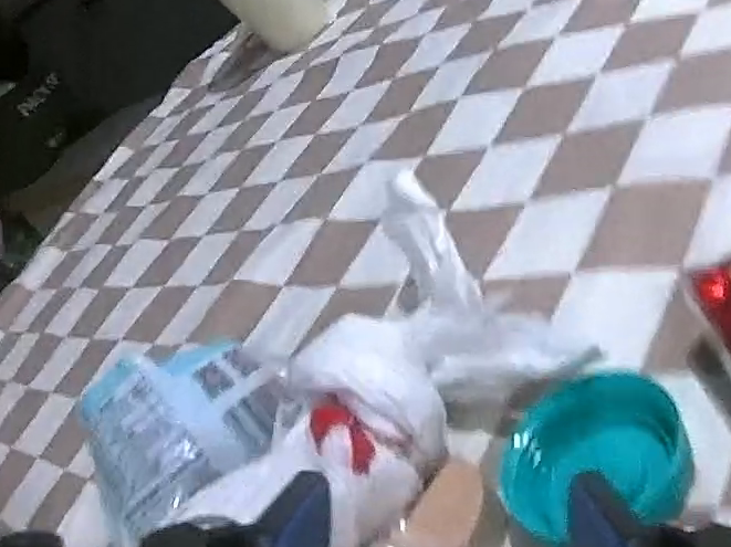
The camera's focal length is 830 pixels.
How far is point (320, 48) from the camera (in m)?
0.602
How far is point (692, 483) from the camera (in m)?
0.198
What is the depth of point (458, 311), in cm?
25.4
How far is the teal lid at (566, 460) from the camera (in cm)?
21.6
